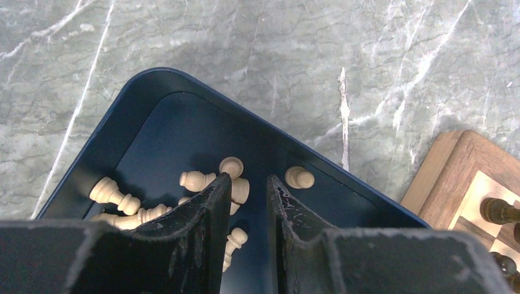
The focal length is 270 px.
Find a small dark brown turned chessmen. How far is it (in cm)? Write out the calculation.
Location: (501, 214)
Endpoints: (500, 199), (500, 224)
Size in pixels = 224 - 199 = 25 px
Physical size ~ 1.6 cm
Distance = focal length * physical size / size in pixels = 270 * 1.6 / 25 = 17.3 cm
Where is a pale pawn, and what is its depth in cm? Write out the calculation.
Location: (232, 165)
Endpoints: (222, 161), (241, 173)
Size in pixels = sqrt((241 - 222)**2 + (173 - 161)**2) = 22 px
Physical size ~ 1.4 cm
Distance = focal length * physical size / size in pixels = 270 * 1.4 / 22 = 17.2 cm
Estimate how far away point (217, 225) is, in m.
0.11
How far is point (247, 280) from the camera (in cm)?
18.0
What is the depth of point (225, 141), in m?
0.18
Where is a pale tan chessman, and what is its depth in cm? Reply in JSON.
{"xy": [298, 176], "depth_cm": 15.9}
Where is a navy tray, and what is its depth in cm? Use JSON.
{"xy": [172, 128], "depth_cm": 17.8}
